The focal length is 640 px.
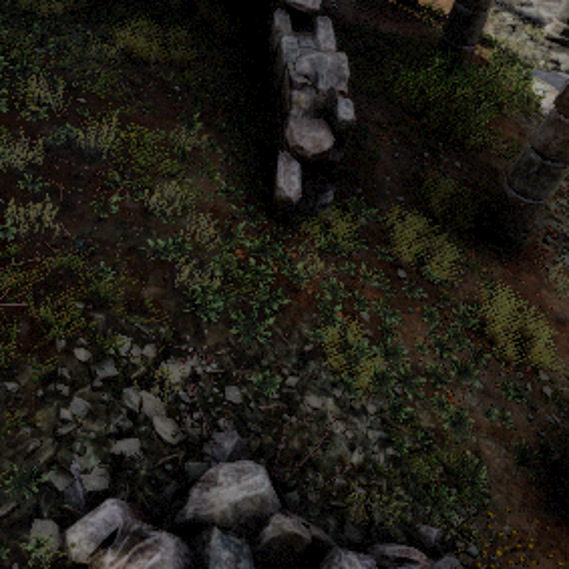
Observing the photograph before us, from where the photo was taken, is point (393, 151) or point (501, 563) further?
point (393, 151)

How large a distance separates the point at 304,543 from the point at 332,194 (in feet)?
12.0

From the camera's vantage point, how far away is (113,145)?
6111mm

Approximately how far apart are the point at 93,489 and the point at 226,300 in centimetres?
206

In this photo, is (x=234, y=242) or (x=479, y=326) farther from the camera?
(x=479, y=326)

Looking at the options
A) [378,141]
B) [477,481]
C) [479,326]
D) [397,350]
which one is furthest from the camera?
[378,141]

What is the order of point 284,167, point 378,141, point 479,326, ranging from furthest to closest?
point 378,141 → point 479,326 → point 284,167

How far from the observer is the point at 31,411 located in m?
4.30

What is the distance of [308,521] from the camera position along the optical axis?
471 centimetres

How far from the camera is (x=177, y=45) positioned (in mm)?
7915

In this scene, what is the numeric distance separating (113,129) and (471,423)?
4.46 m

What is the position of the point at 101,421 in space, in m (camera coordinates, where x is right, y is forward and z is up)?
(-1.34, 4.50, -0.99)

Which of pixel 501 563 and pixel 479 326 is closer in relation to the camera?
pixel 501 563

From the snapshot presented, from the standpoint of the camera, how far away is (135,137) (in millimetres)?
6509

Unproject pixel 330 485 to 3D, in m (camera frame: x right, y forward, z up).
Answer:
(0.34, 5.10, -1.60)

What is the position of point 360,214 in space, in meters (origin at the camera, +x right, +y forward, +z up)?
(0.77, 7.05, 0.74)

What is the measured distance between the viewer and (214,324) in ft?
17.8

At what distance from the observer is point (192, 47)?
25.6 feet

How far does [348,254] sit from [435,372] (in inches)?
57.7

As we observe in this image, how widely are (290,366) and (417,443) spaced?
4.21 ft

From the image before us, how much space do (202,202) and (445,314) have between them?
275 cm

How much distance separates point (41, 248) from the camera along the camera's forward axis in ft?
16.9

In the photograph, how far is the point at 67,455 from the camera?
165 inches
